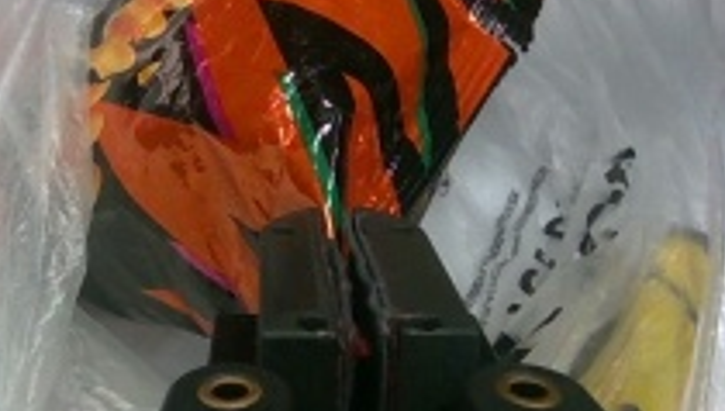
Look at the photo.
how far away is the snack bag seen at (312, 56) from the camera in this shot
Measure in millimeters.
131 mm
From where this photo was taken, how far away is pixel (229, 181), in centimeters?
12.8 cm
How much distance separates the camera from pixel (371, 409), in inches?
3.2 in
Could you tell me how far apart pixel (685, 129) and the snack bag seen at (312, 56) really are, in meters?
0.213 m
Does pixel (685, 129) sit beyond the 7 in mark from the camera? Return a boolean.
True
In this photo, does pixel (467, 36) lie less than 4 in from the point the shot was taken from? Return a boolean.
False
